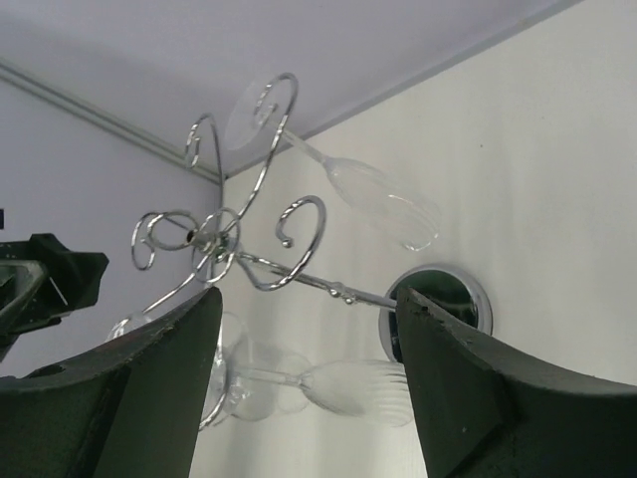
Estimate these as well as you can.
At what distance from the camera does point <471, 337> appear? No need to be exact. -> 10cm.
Distance of point <342, 317> from the lens? No need to be exact. -> 60cm.
Given point <90, 243> and point <329, 298>, return the one closer to the camera. -> Point <329, 298>.
Report the depth value at point <599, 225>. No need to be exact. -> 40cm.
